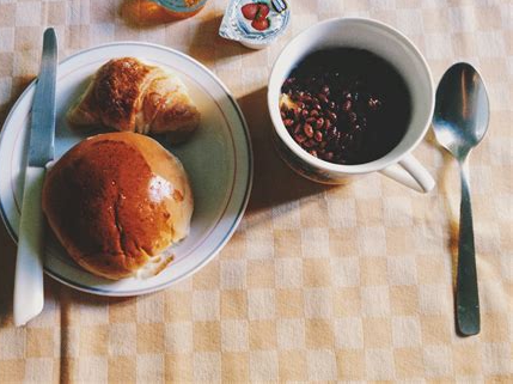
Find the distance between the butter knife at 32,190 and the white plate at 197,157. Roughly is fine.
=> ~12 cm
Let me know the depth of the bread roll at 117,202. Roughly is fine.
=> ~67 cm
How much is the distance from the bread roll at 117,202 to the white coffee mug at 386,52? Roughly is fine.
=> ~21 cm
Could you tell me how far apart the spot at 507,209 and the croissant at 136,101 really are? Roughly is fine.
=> ~29 cm
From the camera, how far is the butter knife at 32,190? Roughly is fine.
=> ~70 cm
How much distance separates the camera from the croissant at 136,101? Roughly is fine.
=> ~70 cm
